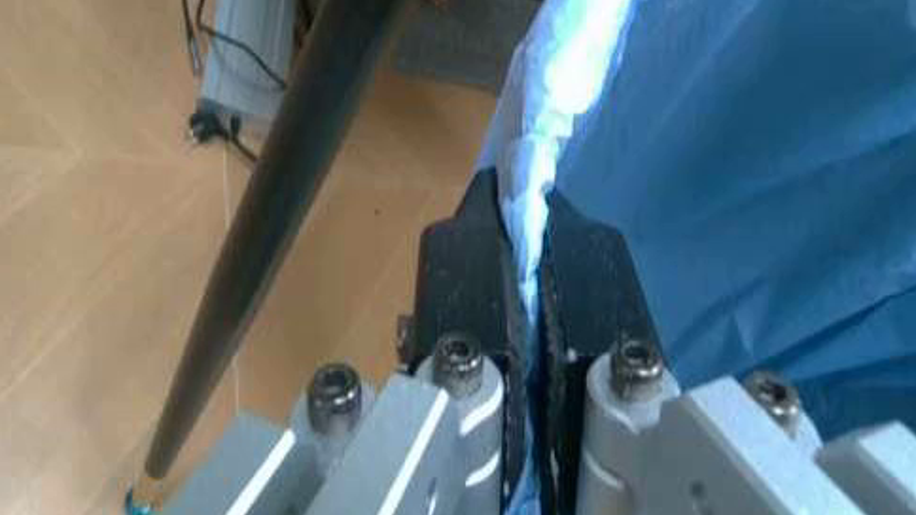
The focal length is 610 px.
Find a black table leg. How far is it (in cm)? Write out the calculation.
Position in the image: (286, 169)
Opposite edges: (234, 218), (291, 242)
Apparent size = sqrt((291 - 234)**2 + (242 - 218)**2) = 62 px
Actual size ~ 4.5 cm
Depth = focal length * actual size / apparent size = 610 * 4.5 / 62 = 44.3 cm
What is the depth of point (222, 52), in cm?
101.0
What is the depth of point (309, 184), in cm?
43.9
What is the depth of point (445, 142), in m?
1.252
